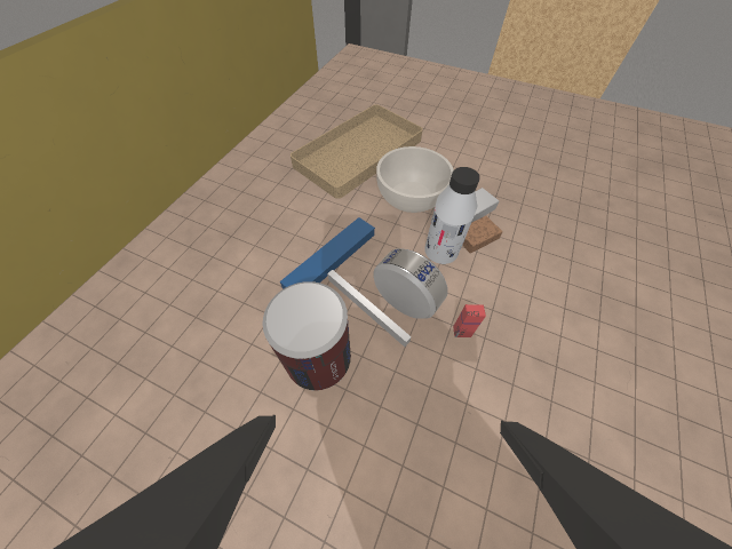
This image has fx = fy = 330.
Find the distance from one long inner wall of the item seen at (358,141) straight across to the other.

11.3 cm

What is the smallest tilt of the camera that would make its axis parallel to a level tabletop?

57 deg

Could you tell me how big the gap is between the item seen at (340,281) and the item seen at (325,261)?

0.6 cm

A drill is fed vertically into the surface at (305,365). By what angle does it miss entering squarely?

90 deg

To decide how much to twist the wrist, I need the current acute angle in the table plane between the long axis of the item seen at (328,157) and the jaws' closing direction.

48 deg

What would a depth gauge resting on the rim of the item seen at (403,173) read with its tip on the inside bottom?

4.8 cm

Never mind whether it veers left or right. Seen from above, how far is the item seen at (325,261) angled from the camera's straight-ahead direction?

41 deg

